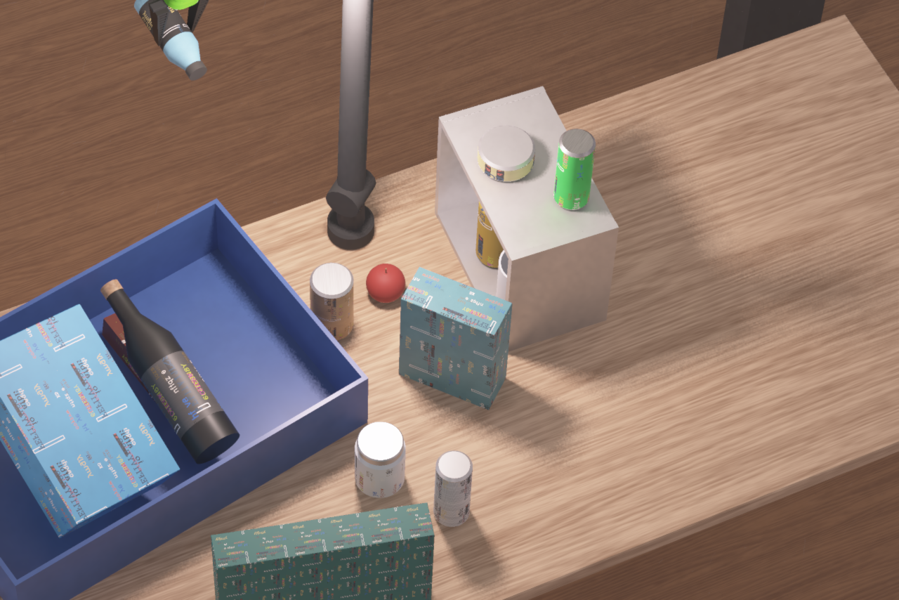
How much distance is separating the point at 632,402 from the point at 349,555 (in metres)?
0.584

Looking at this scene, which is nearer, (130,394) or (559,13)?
(130,394)

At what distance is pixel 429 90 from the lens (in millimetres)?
5698

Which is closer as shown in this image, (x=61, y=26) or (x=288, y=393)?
(x=288, y=393)

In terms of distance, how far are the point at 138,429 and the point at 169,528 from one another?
15.1 centimetres

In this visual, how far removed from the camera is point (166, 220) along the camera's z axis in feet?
18.034

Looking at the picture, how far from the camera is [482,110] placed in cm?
434.6

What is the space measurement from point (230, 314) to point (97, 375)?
32.5cm

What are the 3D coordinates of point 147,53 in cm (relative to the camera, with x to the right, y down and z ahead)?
(-60.0, -49.0, 573.0)

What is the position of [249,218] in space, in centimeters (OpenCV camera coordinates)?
(-38.2, -15.5, 550.5)

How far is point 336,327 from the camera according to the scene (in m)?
4.354

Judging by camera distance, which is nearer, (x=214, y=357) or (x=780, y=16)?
(x=214, y=357)

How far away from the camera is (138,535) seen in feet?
13.490

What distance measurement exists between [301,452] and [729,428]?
2.110 feet

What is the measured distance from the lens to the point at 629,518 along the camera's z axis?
4226 millimetres

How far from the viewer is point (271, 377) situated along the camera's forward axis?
4.344 metres

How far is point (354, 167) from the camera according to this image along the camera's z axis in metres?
4.334
